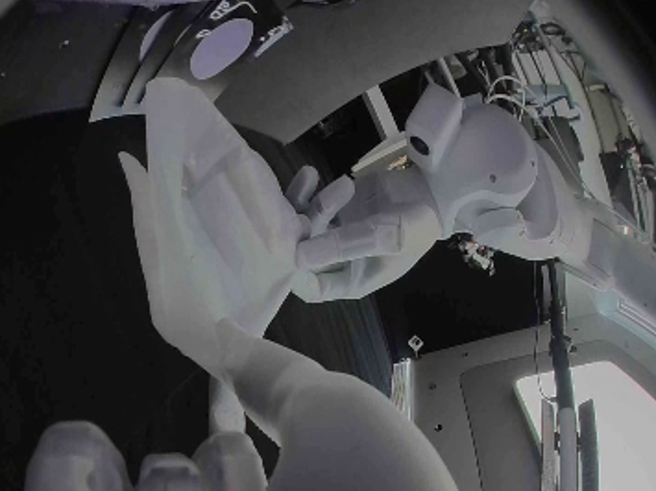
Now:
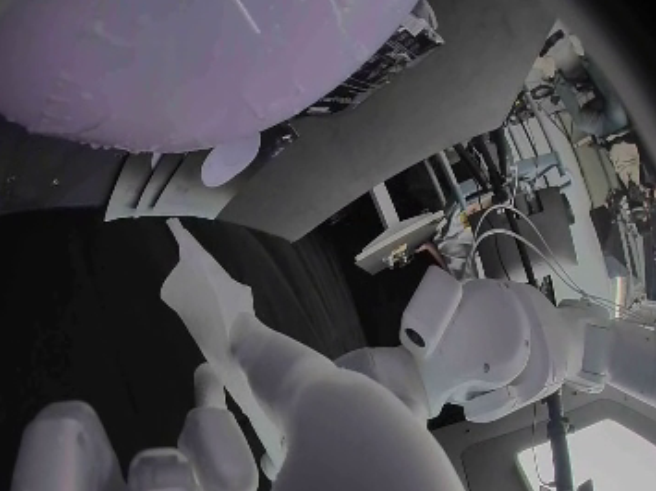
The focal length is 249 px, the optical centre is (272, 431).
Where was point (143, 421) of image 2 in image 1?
[138, 337]
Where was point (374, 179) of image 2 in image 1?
[372, 78]
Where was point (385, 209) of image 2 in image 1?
[383, 118]
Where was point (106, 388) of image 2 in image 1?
[98, 308]
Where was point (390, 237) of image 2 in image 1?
[388, 148]
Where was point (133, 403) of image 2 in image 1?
[128, 320]
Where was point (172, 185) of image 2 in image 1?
[160, 77]
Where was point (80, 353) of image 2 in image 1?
[68, 278]
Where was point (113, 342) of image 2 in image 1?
[102, 262]
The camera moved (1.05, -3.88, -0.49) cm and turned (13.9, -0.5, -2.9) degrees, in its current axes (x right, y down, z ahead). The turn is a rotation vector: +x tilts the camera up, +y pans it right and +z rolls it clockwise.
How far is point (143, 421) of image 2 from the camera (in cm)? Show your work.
Match in image 1: (138, 337)
Lens distortion: too large to triangulate
Estimated depth ≈ 50.7 cm
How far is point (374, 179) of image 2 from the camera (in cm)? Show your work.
Match in image 1: (372, 78)
Lens distortion: too large to triangulate
Estimated depth ≈ 41.0 cm
